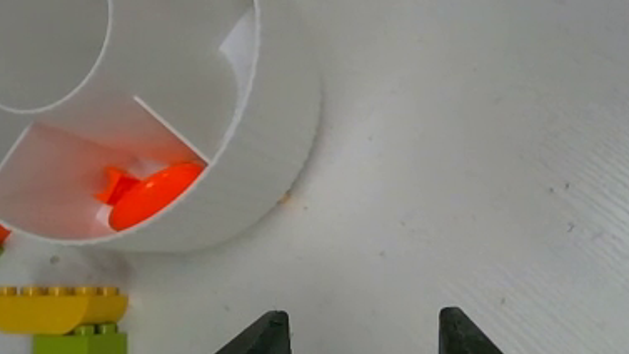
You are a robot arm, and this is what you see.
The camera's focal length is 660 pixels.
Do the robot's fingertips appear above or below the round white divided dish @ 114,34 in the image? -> The robot's fingertips appear below the round white divided dish @ 114,34 in the image.
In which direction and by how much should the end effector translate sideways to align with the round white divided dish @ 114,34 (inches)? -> 3.4 in to the left.
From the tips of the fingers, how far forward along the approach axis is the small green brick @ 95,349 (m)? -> Around 0.083 m forward.
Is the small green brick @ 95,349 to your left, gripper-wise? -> Yes.
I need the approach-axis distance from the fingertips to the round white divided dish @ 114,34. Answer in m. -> 0.115 m forward.
